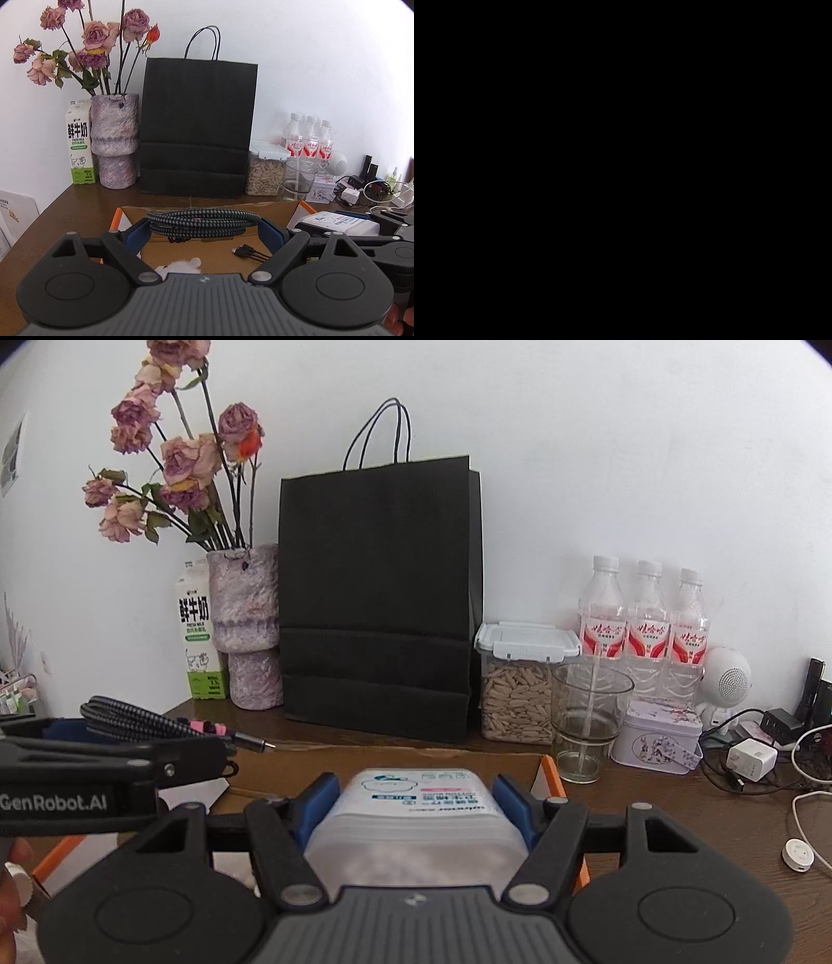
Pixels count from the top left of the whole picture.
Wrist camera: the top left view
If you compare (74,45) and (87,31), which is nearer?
(87,31)

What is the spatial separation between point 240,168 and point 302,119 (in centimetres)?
26.3

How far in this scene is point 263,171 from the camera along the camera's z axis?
18.47 inches

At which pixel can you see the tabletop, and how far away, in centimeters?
(78,204), 38.0 centimeters

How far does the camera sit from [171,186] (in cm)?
46.6

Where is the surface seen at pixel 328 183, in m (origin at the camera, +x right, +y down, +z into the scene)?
(0.343, 0.030, 0.460)

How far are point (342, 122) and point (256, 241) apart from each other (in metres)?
0.532

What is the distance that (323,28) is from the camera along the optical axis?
412 mm

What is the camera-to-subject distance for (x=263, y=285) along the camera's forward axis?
56mm

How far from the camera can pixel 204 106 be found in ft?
1.335

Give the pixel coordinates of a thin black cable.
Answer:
[248, 252]

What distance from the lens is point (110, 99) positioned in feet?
1.208

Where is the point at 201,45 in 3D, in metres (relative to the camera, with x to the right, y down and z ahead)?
(-0.010, -0.341, 0.438)

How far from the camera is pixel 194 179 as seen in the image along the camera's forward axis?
0.461 metres

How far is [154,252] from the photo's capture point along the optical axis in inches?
11.15

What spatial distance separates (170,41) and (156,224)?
1.642ft

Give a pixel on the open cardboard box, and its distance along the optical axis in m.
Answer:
(207, 247), 0.307 m

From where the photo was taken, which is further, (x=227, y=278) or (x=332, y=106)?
(x=332, y=106)

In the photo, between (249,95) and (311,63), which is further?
(311,63)

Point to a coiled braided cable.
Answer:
[204,221]

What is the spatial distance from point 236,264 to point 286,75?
0.511 metres
